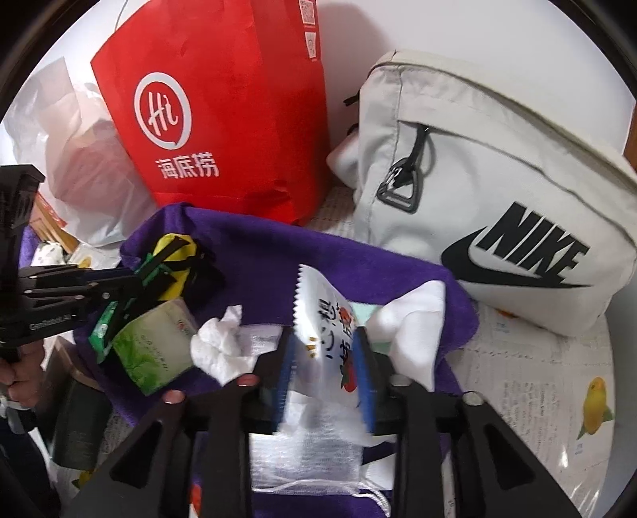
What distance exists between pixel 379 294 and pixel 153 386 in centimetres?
19.9

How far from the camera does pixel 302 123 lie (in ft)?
0.615

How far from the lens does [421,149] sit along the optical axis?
146mm

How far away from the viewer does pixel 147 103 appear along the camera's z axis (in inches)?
5.59

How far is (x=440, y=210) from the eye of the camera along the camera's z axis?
5.94 inches

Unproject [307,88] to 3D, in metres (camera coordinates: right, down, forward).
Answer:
(-0.014, -0.164, 0.174)

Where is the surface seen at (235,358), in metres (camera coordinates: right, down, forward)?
(-0.053, 0.052, 0.134)

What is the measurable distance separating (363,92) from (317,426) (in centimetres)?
23.9

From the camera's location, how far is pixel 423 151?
0.146m

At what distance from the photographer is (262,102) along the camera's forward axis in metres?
0.139

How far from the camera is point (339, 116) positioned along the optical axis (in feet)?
0.790

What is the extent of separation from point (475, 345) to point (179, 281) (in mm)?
263

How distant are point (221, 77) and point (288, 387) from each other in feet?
0.638

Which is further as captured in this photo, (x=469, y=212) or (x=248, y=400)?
(x=469, y=212)

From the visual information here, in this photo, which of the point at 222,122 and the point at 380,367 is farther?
the point at 222,122

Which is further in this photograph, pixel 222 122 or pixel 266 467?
pixel 222 122

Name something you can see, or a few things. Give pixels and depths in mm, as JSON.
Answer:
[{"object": "grey Nike bag", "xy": [497, 199], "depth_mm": 125}, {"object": "white fruit-print sachet", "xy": [323, 314], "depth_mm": 115}, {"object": "crumpled white tissue", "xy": [223, 347], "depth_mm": 133}, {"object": "green tissue pack", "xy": [159, 350], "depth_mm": 145}]

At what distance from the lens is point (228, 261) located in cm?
23.3
